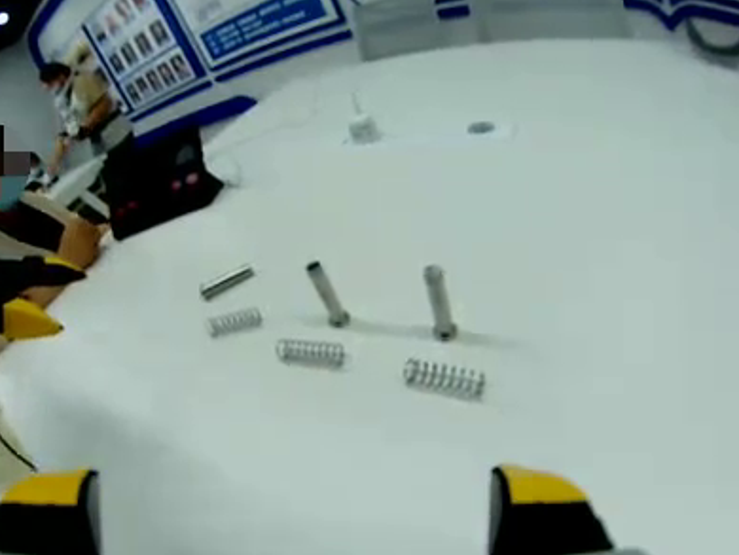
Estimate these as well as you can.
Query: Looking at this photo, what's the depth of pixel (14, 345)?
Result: 46.8 centimetres
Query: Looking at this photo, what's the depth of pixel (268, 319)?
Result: 33.7 centimetres
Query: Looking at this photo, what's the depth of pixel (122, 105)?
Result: 298.6 centimetres
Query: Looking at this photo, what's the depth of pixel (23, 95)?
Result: 274.2 centimetres
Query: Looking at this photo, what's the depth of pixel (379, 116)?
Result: 63.9 centimetres
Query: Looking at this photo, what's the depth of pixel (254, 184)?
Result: 57.9 centimetres
